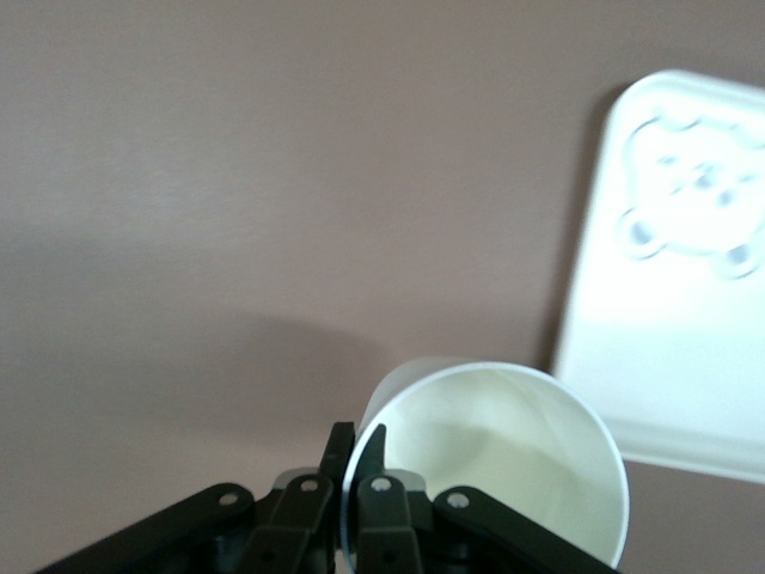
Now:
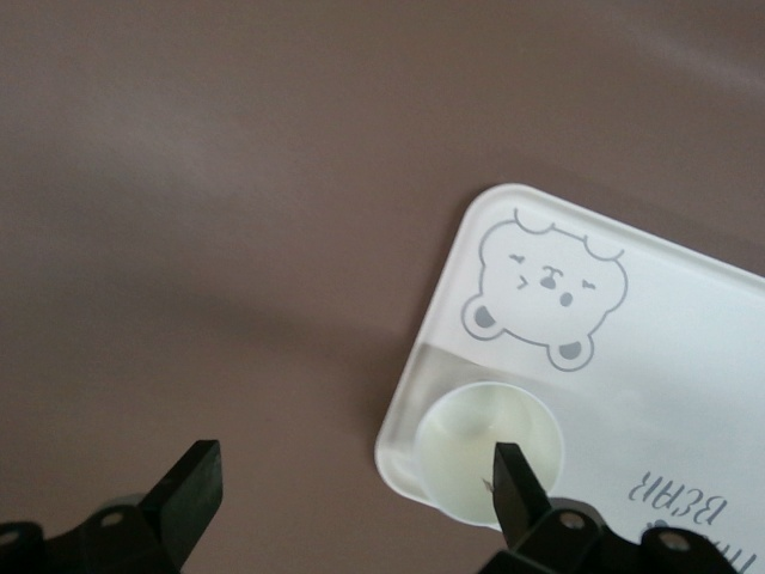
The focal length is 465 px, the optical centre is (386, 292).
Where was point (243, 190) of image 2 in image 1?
[347, 134]
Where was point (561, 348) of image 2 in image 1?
[729, 254]
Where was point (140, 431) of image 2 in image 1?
[267, 441]
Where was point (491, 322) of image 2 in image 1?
[649, 237]
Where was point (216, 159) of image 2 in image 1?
[310, 103]
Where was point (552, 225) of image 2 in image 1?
[700, 116]
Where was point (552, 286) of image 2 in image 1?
[708, 185]
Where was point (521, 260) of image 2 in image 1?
[670, 162]
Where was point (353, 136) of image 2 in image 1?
[463, 53]
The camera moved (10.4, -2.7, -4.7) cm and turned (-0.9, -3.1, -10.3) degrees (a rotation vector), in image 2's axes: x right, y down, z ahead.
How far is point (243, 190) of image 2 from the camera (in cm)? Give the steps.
Match in image 1: (347, 134)
Lens distortion: small
Without the rotation = (347, 134) rotated by (0.9, 3.1, 10.3) degrees = (402, 124)
Disparity in x = 402 − 243 = 159 px
Pixels from centre = 402 − 386 = 16 px
Depth = (focal length × move right − pixels from centre × move ahead) ÷ disparity = (465 × 10.4 − 16 × (-4.7)) ÷ 159 = (4836 − (-75.2)) ÷ 159 = 4911.2 ÷ 159 = 30.9 cm
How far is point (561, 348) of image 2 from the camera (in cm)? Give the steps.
Match in image 1: (729, 254)
Lens distortion: small
Without the rotation = (729, 254) rotated by (0.9, 3.1, 10.3) degrees = (772, 312)
Disparity in x = 772 − 561 = 211 px
Pixels from centre = 772 − 386 = 386 px
Depth = (focal length × move right − pixels from centre × move ahead) ÷ disparity = (465 × 10.4 − 386 × (-4.7)) ÷ 211 = (4836 − (-1814.2)) ÷ 211 = 6650.2 ÷ 211 = 31.5 cm
